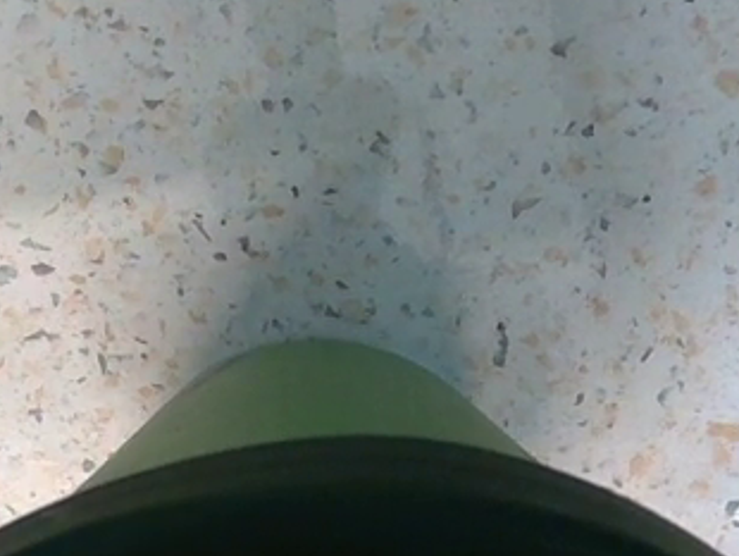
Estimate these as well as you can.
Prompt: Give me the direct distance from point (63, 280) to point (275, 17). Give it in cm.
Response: 5.6 cm.

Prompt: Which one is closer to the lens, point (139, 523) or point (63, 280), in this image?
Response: Point (139, 523).

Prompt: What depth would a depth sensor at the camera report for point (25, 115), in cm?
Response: 15.4 cm.

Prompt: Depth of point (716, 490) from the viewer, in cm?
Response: 17.2 cm.

